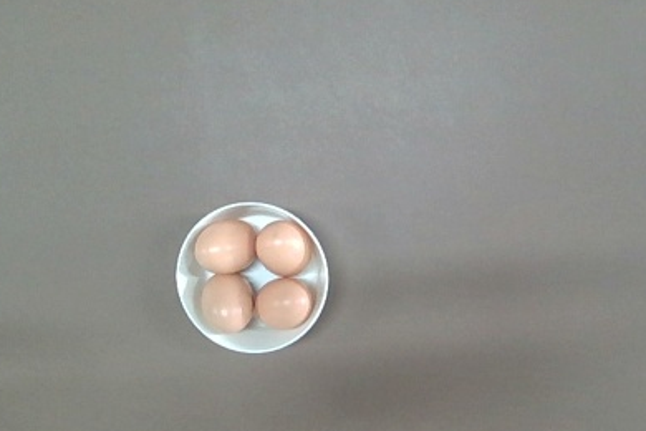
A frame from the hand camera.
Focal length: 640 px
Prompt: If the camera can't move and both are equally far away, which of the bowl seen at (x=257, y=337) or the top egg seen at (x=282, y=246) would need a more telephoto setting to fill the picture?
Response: the top egg

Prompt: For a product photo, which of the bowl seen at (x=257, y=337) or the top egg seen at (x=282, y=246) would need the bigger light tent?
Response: the bowl

